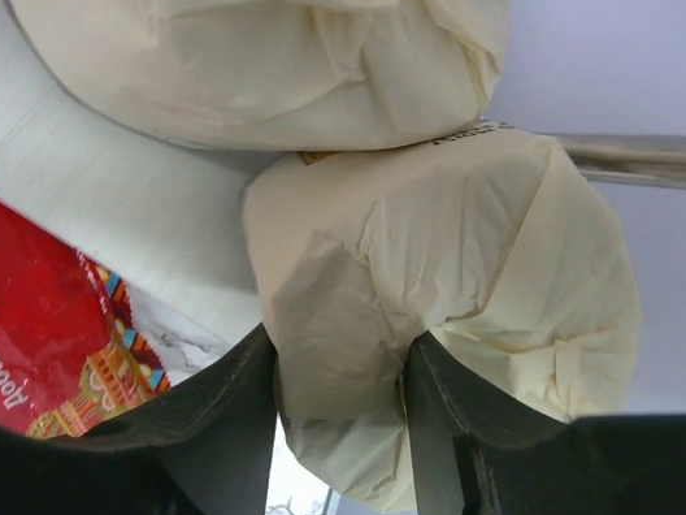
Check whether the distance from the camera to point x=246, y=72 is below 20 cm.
yes
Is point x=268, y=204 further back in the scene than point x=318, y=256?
yes
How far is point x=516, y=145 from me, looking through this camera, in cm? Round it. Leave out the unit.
12
